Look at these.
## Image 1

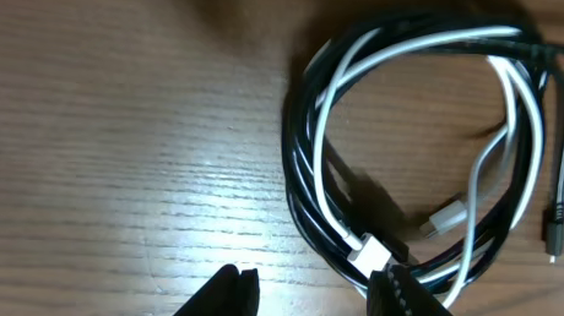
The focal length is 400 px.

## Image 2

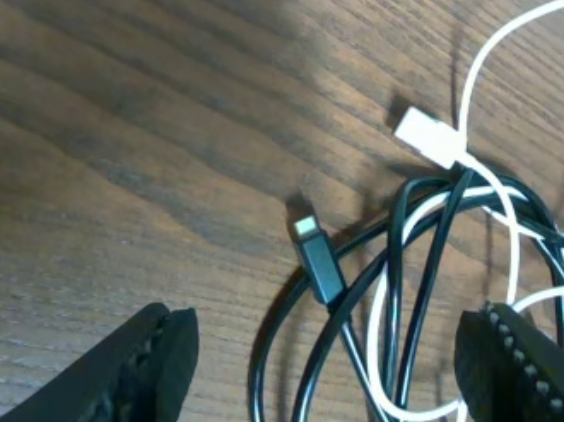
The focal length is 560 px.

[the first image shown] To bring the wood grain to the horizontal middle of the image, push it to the right.
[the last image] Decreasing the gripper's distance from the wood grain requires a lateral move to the left.
